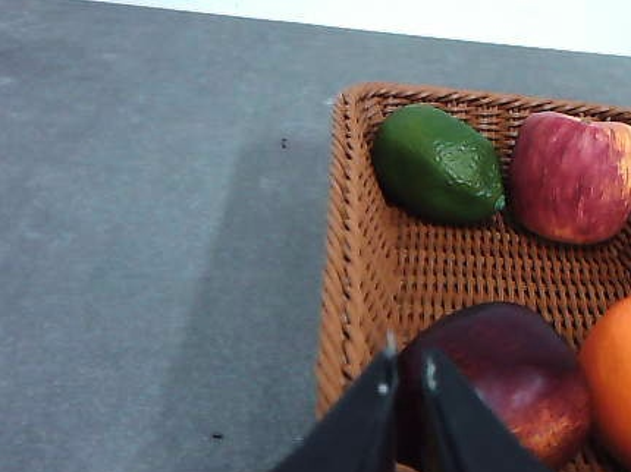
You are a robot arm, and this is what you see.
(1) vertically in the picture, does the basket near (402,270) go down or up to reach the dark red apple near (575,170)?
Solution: up
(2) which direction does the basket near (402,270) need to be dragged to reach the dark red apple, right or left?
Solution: right
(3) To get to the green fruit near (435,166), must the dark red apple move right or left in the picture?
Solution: left
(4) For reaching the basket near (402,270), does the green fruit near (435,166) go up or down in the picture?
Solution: down
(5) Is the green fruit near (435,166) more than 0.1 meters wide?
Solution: no
